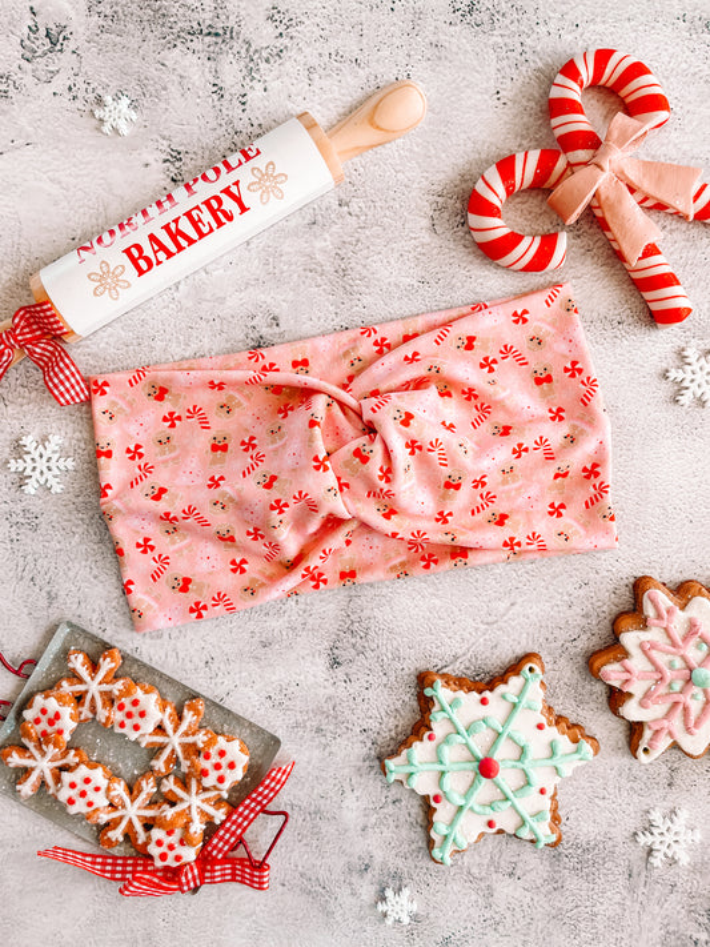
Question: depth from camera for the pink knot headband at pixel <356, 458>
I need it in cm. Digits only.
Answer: 43.5

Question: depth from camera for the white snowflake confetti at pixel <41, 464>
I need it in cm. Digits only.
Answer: 44.7

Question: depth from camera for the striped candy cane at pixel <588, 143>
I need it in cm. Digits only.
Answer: 43.7

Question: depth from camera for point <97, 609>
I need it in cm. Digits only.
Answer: 45.4

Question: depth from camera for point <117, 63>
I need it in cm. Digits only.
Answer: 44.1

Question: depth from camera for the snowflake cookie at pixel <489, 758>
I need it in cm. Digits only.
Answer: 45.0

